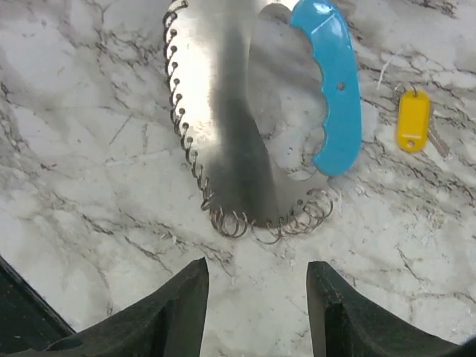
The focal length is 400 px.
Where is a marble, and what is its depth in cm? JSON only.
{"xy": [74, 182], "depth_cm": 31.4}
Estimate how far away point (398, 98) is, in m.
0.30
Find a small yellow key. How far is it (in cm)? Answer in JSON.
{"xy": [414, 113], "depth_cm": 29.2}
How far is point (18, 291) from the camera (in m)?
0.30
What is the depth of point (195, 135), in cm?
26.0
